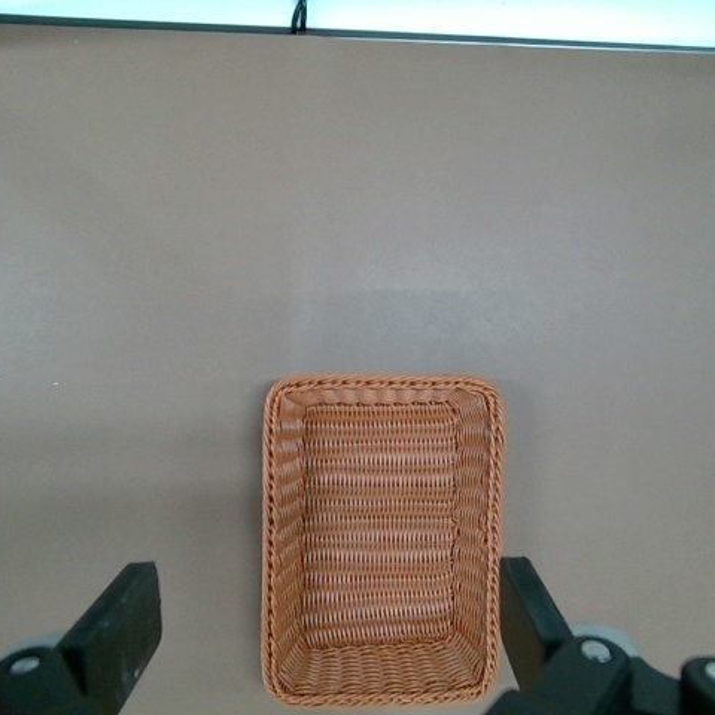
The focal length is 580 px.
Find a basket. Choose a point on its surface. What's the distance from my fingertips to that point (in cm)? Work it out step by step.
Where the fingertips would meet: pixel (330, 569), depth ≈ 16.4 cm
Basket: pixel (383, 468), depth ≈ 64.1 cm
Forward = object depth - fingertip depth = 64.1 - 16.4 = 47.7 cm
Right of the fingertips ≈ 2.7 cm
Down from the fingertips ≈ 6.1 cm
Straight-line distance = sqrt(forward^2 + right^2 + down^2) = sqrt(47.7^2 + 2.7^2 + 6.1^2) = 48.2 cm
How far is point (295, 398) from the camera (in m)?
0.610
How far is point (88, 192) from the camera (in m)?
0.627
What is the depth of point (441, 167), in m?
0.643
